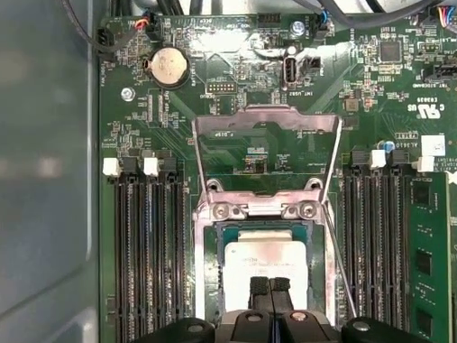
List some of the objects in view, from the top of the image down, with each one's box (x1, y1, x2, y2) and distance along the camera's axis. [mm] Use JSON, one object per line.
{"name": "metal CPU socket bracket", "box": [192, 105, 342, 323], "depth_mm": 190}
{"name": "black memory slot", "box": [362, 175, 376, 317], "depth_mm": 192}
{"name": "black memory slot", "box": [125, 176, 140, 342], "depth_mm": 192}
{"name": "black memory slot", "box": [135, 177, 149, 337], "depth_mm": 192}
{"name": "black memory slot", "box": [152, 182, 167, 329], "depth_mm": 192}

